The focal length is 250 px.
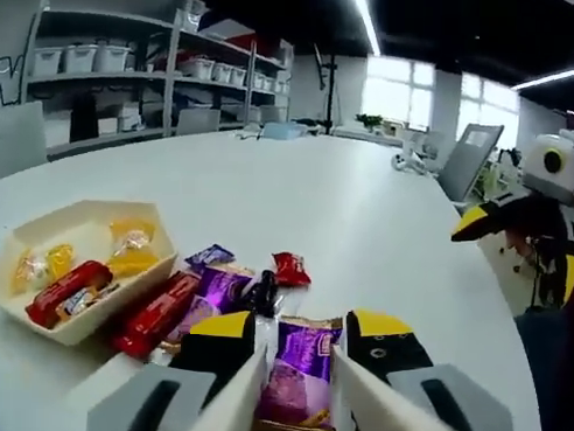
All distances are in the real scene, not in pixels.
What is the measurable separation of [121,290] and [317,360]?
0.385 ft

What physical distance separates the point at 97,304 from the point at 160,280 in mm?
57

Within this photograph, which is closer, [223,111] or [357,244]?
[357,244]

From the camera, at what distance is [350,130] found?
3.05 metres

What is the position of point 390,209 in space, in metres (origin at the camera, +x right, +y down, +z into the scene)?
(0.170, -0.009, 0.382)

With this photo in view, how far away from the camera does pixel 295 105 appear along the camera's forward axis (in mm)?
5070

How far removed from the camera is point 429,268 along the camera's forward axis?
0.23 m

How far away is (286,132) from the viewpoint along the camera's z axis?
1186 mm

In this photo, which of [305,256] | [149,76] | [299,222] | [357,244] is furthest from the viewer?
[149,76]

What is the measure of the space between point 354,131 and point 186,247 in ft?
10.32

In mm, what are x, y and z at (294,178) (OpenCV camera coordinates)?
(16, -78, 508)

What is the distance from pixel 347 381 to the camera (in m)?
0.07

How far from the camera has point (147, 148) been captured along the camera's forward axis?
0.78 m

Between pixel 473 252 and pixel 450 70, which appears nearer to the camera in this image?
pixel 473 252

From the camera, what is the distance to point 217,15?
106.05 inches

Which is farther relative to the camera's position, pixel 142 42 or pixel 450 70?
pixel 450 70

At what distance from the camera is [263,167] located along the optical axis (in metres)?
0.58

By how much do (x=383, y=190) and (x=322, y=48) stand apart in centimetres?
549.6

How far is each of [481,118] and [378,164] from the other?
5.29 metres

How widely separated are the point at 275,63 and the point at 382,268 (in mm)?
4191

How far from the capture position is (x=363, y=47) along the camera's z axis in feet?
14.12

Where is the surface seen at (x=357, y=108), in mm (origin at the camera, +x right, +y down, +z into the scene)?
(1583, -2419, 5028)

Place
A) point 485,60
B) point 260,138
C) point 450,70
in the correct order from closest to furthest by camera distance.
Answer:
1. point 260,138
2. point 485,60
3. point 450,70
